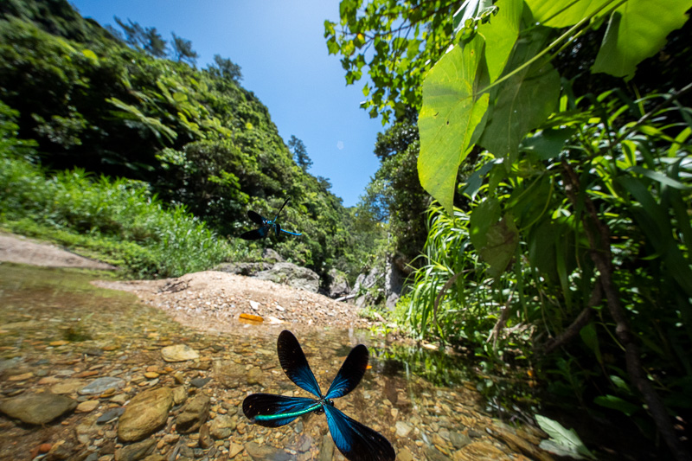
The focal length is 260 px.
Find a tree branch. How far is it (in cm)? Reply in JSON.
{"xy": [576, 323], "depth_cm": 82.0}
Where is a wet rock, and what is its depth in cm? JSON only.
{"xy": [291, 276], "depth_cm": 425.4}
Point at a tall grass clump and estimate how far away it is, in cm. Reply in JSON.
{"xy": [456, 290], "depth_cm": 131.0}
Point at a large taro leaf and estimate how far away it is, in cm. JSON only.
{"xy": [449, 118], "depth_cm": 46.1}
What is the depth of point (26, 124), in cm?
533.0
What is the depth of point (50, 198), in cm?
324.0
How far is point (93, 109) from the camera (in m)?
6.06
